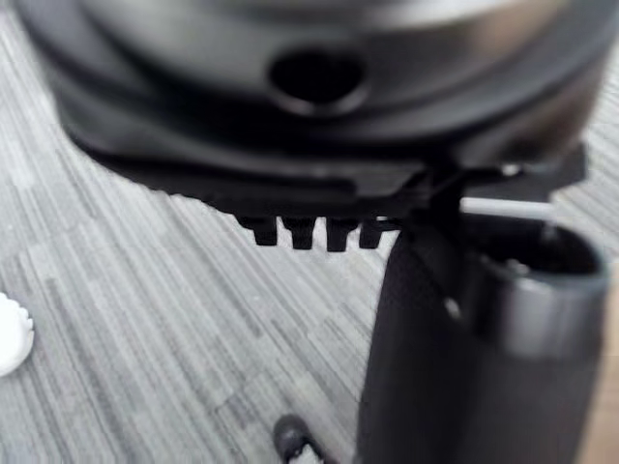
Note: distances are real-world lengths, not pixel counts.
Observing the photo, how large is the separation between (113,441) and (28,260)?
392mm

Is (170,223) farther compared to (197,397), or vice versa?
(170,223)

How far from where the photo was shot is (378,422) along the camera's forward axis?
69 mm

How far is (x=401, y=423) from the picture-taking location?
61 millimetres

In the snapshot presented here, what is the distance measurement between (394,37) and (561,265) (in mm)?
44

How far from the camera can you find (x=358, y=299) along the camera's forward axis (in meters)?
0.569

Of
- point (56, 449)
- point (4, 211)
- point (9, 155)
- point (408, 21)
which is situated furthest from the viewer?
point (9, 155)

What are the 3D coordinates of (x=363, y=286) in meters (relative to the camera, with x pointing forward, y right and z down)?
(0.583, 0.081, 0.075)

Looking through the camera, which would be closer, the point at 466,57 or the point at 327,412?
the point at 466,57

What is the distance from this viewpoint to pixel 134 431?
448mm

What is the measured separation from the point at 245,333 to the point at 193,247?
0.213m

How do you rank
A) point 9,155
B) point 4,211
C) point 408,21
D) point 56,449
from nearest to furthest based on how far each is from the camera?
point 408,21, point 56,449, point 4,211, point 9,155

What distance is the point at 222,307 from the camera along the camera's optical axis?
544 millimetres

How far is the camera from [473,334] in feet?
0.151

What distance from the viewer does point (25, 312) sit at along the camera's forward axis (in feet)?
1.675

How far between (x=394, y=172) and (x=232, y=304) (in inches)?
21.52

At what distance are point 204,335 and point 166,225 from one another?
0.852ft

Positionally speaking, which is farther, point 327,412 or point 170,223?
point 170,223

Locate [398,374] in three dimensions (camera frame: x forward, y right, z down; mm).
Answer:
(61, 16, 27)

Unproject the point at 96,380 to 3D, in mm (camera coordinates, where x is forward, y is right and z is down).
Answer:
(474, -375, 215)

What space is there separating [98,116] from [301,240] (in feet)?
0.362

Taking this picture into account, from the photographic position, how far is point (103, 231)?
600 mm

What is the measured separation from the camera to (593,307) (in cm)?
4.0
